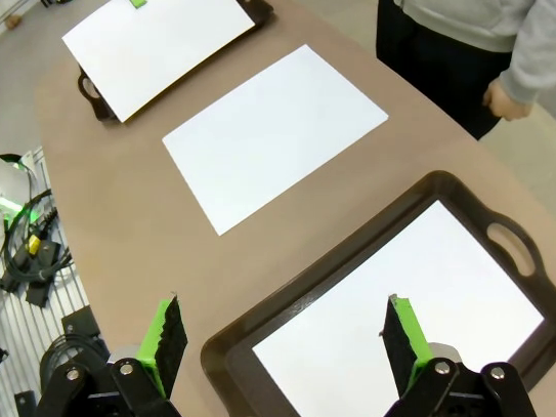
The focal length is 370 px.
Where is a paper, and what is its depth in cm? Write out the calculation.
Location: (297, 114)
Edge pixels: (191, 187), (346, 80)
Size in the image = √((346 - 191)² + (187 - 80)²) = 188 px
Physical size ≈ 29.4 cm
Depth = focal length × physical size / size in the image = 370 × 29.4 / 188 = 57.9 cm
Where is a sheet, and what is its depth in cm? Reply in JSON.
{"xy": [327, 361], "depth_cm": 39.6}
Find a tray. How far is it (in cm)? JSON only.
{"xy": [250, 393], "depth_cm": 39.5}
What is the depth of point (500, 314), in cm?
37.3
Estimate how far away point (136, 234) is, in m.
0.525
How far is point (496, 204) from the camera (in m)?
0.435
